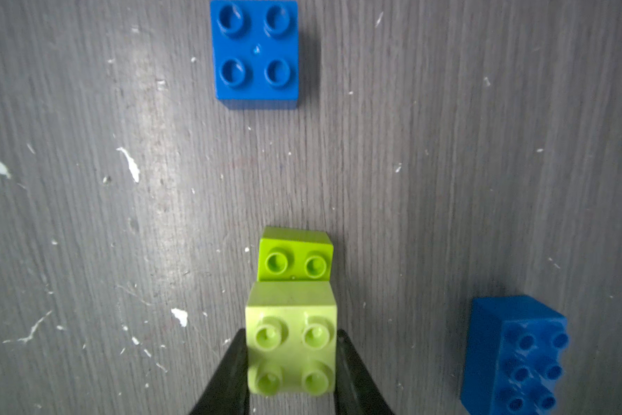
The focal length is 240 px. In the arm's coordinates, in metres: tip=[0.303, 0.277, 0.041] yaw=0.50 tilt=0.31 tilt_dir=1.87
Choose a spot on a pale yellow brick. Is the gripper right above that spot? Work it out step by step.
Pale yellow brick: pixel (290, 303)
Where the gripper would land: (300, 341)
Gap right in the image ≈ -0.005 m
Gap up in the image ≈ 0.021 m
Image right, in the arm's axes = (cos(yaw), sin(yaw)) = (cos(0.50), sin(0.50)) = (0.878, 0.479)
Image up, in the arm's axes = (-sin(yaw), cos(yaw)) = (-0.479, 0.878)
Move = gap right × image right + gap up × image up = -0.005 × (0.878, 0.479) + 0.021 × (-0.479, 0.878) = (-0.014, 0.016) m
Goal = tip + move = (0.303, 0.277) + (-0.014, 0.016) = (0.289, 0.293) m
Distance to move = √((-0.014)² + 0.016²) = 0.021 m
Lined up (within 0.02 m)? 0.021 ≥ 0.02, so no
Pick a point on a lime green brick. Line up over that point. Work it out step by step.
Lime green brick: pixel (293, 256)
Where the gripper would land: (300, 341)
Gap right in the image ≈ -0.003 m
Gap up in the image ≈ 0.030 m
Image right, in the arm's axes = (cos(yaw), sin(yaw)) = (cos(0.50), sin(0.50)) = (0.878, 0.479)
Image up, in the arm's axes = (-sin(yaw), cos(yaw)) = (-0.479, 0.878)
Move = gap right × image right + gap up × image up = -0.003 × (0.878, 0.479) + 0.030 × (-0.479, 0.878) = (-0.017, 0.025) m
Goal = tip + move = (0.303, 0.277) + (-0.017, 0.025) = (0.286, 0.302) m
Distance to move = √((-0.017)² + 0.025²) = 0.030 m
Lined up to begin with (within 0.02 m)? 0.030 ≥ 0.02, so no
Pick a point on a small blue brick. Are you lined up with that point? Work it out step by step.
Small blue brick: pixel (256, 50)
Where the gripper would land: (300, 341)
Gap right in the image ≈ -0.016 m
Gap up in the image ≈ 0.104 m
Image right, in the arm's axes = (cos(yaw), sin(yaw)) = (cos(0.50), sin(0.50)) = (0.878, 0.479)
Image up, in the arm's axes = (-sin(yaw), cos(yaw)) = (-0.479, 0.878)
Move = gap right × image right + gap up × image up = -0.016 × (0.878, 0.479) + 0.104 × (-0.479, 0.878) = (-0.064, 0.084) m
Goal = tip + move = (0.303, 0.277) + (-0.064, 0.084) = (0.239, 0.361) m
Distance to move = √((-0.064)² + 0.084²) = 0.106 m
Lined up (within 0.02 m)? 0.106 ≥ 0.02, so no
